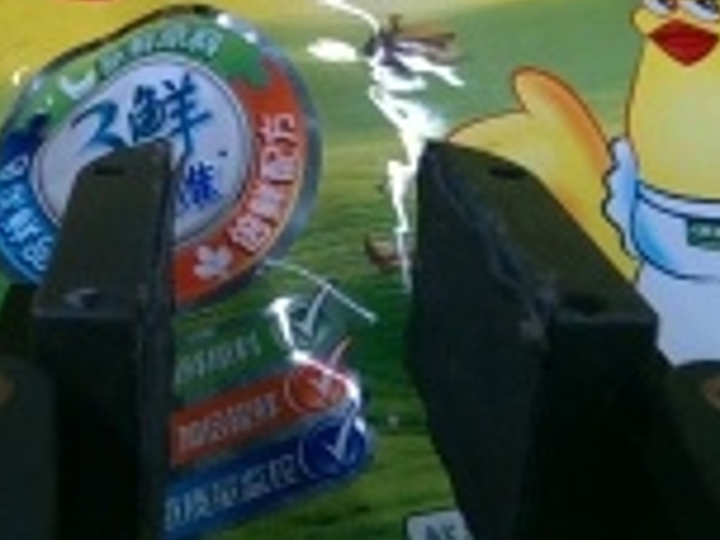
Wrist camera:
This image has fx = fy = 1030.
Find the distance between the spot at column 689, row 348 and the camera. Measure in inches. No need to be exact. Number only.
5
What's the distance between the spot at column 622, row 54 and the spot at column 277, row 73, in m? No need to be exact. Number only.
0.04
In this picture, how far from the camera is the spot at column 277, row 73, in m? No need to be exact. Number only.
0.12
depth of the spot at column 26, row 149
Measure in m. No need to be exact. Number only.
0.12
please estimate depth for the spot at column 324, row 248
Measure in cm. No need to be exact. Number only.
11
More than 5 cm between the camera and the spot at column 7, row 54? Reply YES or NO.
YES.
